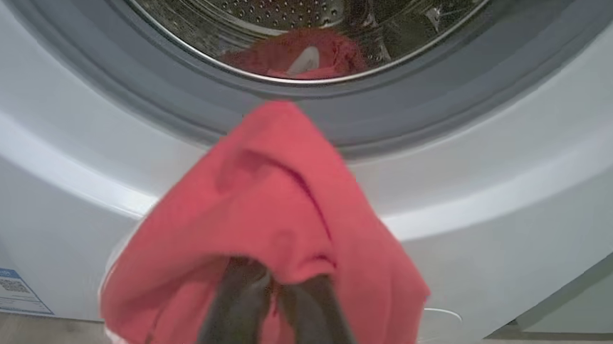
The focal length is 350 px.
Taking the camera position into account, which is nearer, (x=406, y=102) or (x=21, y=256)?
(x=406, y=102)

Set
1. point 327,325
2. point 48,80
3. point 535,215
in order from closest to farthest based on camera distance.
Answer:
point 327,325 → point 48,80 → point 535,215

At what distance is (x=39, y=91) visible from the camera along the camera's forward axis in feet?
0.646

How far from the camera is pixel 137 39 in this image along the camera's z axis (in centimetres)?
21.0

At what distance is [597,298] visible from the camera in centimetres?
37.7

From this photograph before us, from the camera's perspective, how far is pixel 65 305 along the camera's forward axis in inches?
14.64

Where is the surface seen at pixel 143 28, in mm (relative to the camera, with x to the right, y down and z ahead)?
(-109, -96, 227)

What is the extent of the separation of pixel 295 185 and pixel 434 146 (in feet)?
0.562

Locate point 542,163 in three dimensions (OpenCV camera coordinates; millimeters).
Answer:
(159, -6, 243)

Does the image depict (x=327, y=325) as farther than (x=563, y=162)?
No

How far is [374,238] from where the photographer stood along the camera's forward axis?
9.5cm

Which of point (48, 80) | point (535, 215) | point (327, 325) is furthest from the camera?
point (535, 215)

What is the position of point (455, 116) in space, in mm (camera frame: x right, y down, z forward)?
(91, -34, 220)

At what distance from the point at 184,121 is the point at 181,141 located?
0.019 meters

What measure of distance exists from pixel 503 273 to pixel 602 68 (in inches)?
7.71

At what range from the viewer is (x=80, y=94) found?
0.660 feet

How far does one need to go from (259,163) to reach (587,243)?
0.315m

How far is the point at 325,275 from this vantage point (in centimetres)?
8.7

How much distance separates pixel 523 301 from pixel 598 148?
208 millimetres

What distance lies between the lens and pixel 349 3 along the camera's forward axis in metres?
0.511

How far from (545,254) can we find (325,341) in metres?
0.308

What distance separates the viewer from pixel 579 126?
22.5 centimetres

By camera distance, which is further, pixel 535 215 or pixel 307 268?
pixel 535 215
